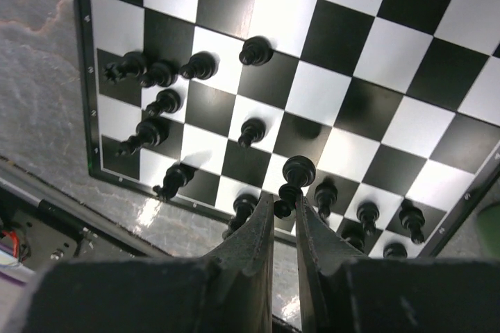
In the picture, would the chessboard @ (x=404, y=90) be moved right or left to get to the black pawn @ (x=257, y=50)?
(a) left (b) right
(a) left
Is the width of the black pawn @ (x=257, y=50) over 0.04m?
(a) Yes (b) No
(b) No
